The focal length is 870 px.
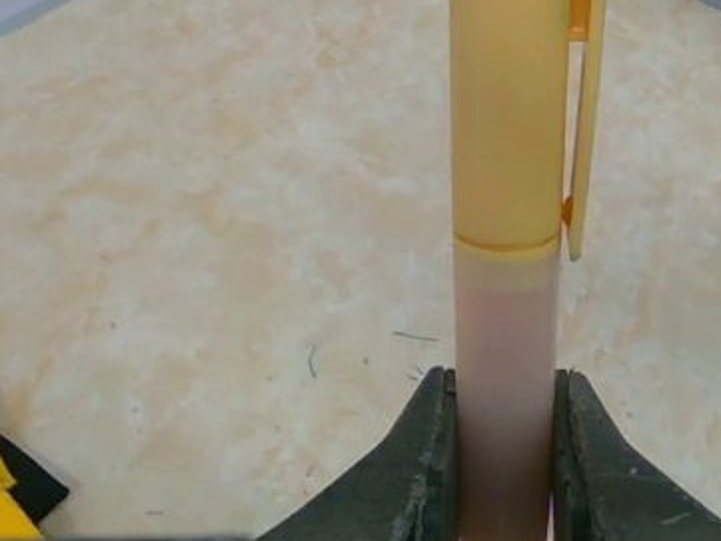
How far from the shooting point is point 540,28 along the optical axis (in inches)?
3.71

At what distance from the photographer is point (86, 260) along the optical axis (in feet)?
1.668

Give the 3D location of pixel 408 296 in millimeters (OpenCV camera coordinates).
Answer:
(28, 14, 480)

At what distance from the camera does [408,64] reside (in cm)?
59.6

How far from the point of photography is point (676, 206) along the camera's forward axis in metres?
0.509

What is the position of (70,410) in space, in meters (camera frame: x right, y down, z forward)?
(-0.139, 0.069, 0.452)

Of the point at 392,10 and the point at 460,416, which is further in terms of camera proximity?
the point at 392,10

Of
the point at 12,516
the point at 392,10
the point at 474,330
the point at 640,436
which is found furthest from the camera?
the point at 392,10

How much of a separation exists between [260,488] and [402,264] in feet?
0.484

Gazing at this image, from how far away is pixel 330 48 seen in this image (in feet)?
2.005

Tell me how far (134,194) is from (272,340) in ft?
0.447

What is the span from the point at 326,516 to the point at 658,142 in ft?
1.665

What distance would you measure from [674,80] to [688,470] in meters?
0.293

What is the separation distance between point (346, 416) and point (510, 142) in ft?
1.150

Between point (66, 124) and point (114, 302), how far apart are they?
146 mm

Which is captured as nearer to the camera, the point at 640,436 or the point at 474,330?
the point at 474,330

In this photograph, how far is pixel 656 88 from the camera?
0.573m

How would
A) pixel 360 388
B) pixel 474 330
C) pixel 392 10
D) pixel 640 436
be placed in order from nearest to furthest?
1. pixel 474 330
2. pixel 640 436
3. pixel 360 388
4. pixel 392 10

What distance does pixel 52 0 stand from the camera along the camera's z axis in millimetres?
664

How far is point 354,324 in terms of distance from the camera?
18.57 inches

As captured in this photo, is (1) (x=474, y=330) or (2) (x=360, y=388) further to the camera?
(2) (x=360, y=388)

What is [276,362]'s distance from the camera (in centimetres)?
46.1

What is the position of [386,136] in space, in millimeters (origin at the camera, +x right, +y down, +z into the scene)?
(18, -85, 556)
